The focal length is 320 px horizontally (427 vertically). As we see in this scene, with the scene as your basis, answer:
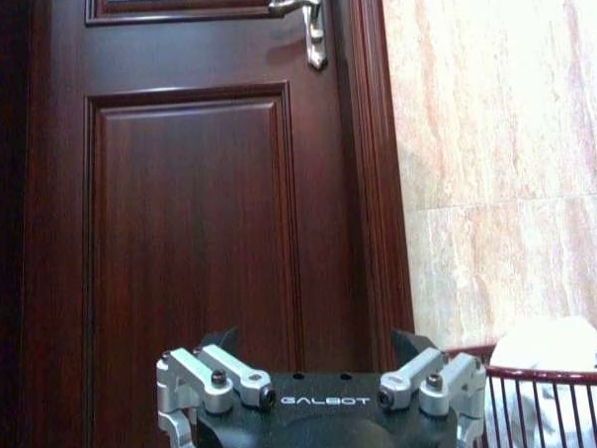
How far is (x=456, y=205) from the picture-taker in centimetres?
59.2

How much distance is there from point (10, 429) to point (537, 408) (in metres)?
0.847

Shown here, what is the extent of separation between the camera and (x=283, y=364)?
0.636m

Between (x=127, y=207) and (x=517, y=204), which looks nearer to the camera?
(x=517, y=204)

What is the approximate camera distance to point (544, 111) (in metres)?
0.628

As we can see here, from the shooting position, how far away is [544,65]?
2.106ft

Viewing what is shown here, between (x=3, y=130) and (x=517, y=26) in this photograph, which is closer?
(x=3, y=130)

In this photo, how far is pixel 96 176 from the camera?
65.9 centimetres

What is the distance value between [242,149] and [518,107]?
1.846 feet

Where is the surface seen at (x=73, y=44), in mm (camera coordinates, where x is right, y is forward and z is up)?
(-488, 692, 293)

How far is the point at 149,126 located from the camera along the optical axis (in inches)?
26.83

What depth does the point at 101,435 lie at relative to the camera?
601mm

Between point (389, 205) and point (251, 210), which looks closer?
point (389, 205)

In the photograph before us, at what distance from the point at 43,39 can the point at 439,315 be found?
35.95 inches

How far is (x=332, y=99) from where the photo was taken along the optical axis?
71.0 cm

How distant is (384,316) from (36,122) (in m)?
0.758

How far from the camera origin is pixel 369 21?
0.619 m

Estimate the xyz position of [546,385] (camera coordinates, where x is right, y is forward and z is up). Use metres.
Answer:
(0.305, 0.383, -0.149)

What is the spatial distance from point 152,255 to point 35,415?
30.4 centimetres

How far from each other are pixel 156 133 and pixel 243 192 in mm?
210

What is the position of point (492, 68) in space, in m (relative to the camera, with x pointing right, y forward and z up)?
(0.392, 0.636, 0.234)
